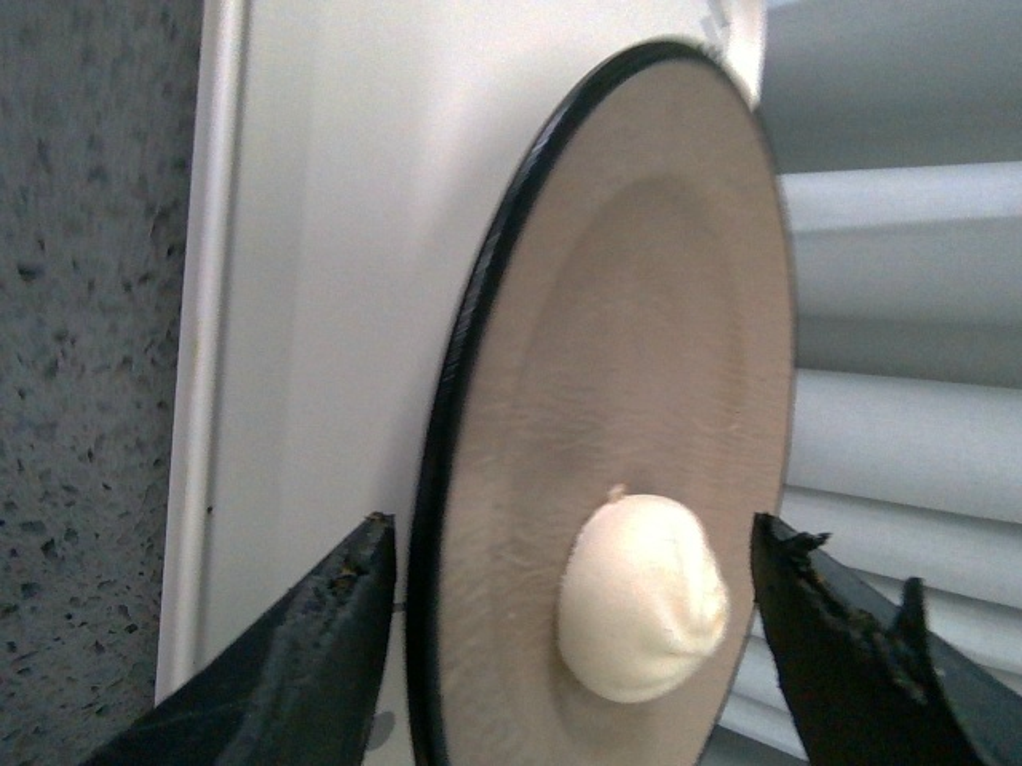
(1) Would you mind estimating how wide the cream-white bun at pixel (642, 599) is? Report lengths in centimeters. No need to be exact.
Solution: Roughly 5 centimetres.
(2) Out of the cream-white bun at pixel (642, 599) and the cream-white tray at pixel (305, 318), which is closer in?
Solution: The cream-white tray.
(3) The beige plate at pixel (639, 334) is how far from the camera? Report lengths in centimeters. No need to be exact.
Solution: Roughly 19 centimetres.
